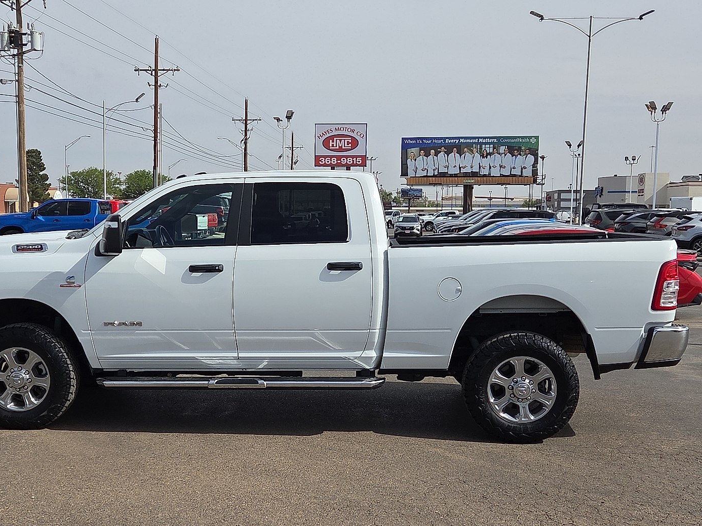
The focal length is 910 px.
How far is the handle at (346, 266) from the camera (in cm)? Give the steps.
Opposite edges: (326, 266), (362, 266)
Physical size ≈ 26.1 cm
Apparent size = 362 − 326 = 36 px
Depth = focal length × physical size ÷ apparent size = 910 × 26.1 ÷ 36 = 659.8 cm
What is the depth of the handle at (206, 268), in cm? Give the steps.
Opposite edges: (188, 269), (223, 268)
Physical size ≈ 25.9 cm
Apparent size = √((223 − 188)² + (269 − 268)²) = 35 px
Depth = focal length × physical size ÷ apparent size = 910 × 25.9 ÷ 35 = 673.4 cm
